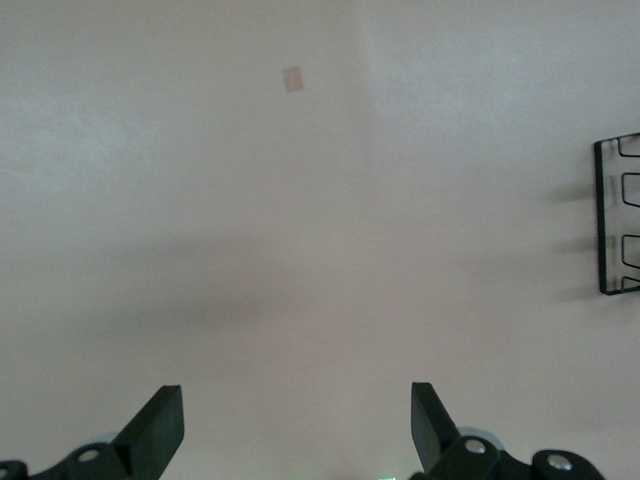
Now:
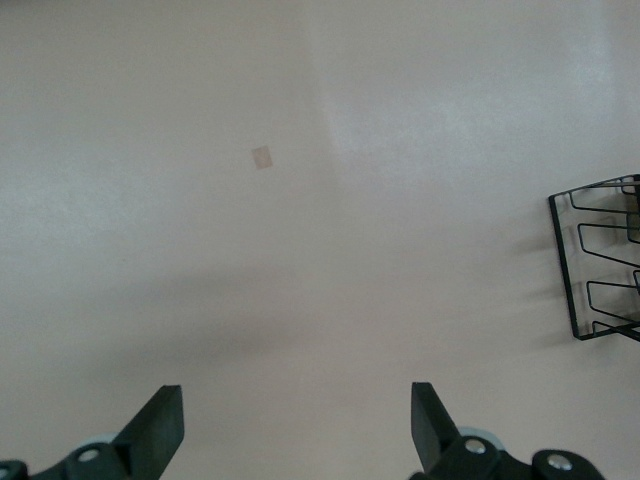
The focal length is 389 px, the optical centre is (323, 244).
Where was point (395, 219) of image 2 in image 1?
[429, 156]
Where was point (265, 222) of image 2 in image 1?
[292, 150]
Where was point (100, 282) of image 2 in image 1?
[115, 205]
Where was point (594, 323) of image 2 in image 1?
[624, 278]
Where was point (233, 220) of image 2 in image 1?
[258, 146]
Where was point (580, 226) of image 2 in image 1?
[624, 175]
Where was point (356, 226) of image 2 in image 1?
[388, 161]
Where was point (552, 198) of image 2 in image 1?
[598, 144]
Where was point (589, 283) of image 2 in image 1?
[625, 236]
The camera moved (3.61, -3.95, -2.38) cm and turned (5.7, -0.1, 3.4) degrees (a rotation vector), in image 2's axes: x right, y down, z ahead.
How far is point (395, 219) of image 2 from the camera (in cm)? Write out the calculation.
Same point in image 1: (429, 156)
Lens distortion: small
Without the rotation = (429, 156) rotated by (-5.7, 0.1, -3.4) degrees = (424, 190)
Disparity in x = 424 - 395 = 29 px
Pixels from centre = 424 - 323 = 101 px
Depth = (focal length × move right - pixels from centre × move ahead) / disparity = (389 × 3.61 - 101 × (-2.38)) / 29 = (1404.29 - (-240.38)) / 29 = 1644.67 / 29 = 56.7 cm
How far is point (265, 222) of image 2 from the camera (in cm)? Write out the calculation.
Same point in image 1: (292, 150)
Lens distortion: small
Without the rotation = (292, 150) rotated by (-5.7, 0.1, -3.4) degrees = (289, 192)
Disparity in y = 192 - 222 = -30 px
Pixels from centre = 192 - 244 = -52 px
Depth = (focal length × move down - pixels from centre × move ahead) / disparity = (389 × (-3.95) - (-52) × (-2.38)) / (-30) = (-1536.55 - 123.76) / (-30) = -1660.31 / (-30) = 55.3 cm
